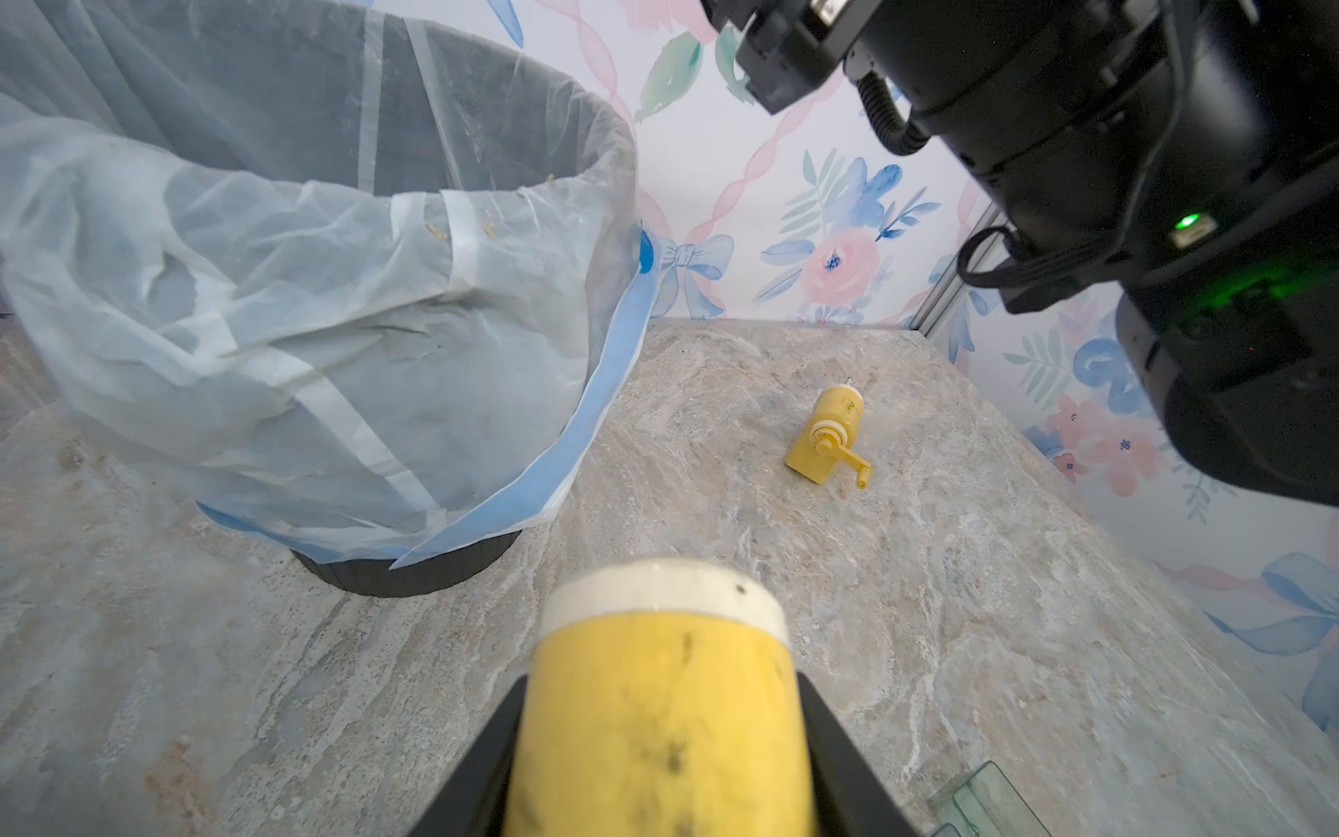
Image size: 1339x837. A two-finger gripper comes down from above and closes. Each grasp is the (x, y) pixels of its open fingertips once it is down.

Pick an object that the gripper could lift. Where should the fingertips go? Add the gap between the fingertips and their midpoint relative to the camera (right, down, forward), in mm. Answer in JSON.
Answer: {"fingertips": [[797, 432], [860, 448]], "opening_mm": 69, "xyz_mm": [171, 14, 472]}

